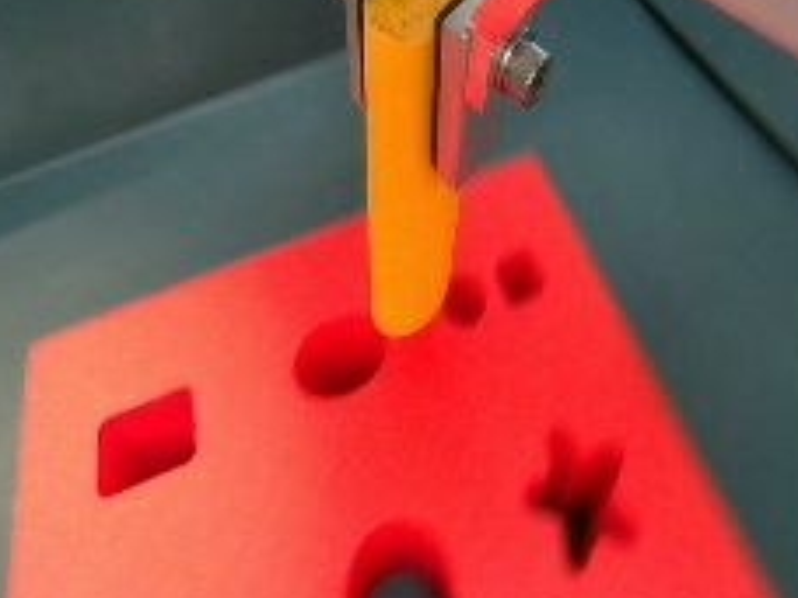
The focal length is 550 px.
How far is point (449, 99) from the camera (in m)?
0.127
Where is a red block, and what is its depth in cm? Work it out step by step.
Location: (222, 466)
Edge pixels: (26, 416), (673, 416)
Apparent size = 673 - 26 = 647 px
Real size ~ 24.2 cm
Depth = focal length * real size / apparent size = 550 * 24.2 / 647 = 20.6 cm
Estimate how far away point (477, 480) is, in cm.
18.9
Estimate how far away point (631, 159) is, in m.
0.326
